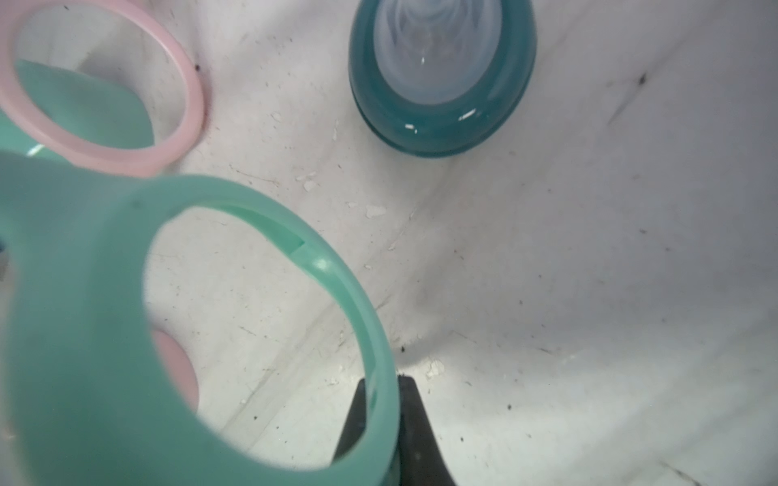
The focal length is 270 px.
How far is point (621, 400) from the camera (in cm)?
10.6
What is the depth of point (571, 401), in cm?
11.1
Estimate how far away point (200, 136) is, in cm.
15.1
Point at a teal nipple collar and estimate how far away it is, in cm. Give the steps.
Pixel: (442, 139)
Endpoints: (349, 78), (530, 78)
Size in pixels = 530 - 349 = 181 px
Real size ≈ 6.5 cm
Distance from the camera = focal length * real size / size in pixels = 270 * 6.5 / 181 = 9.7 cm
